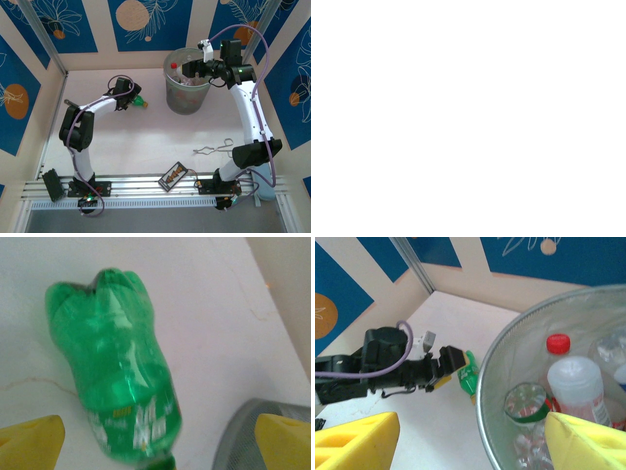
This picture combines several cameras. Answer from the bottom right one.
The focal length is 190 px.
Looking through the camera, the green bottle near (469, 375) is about 485 mm away.
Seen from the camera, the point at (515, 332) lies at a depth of 258 mm.
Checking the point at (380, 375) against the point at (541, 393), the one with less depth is the point at (541, 393).
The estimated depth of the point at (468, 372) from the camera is 490 mm.
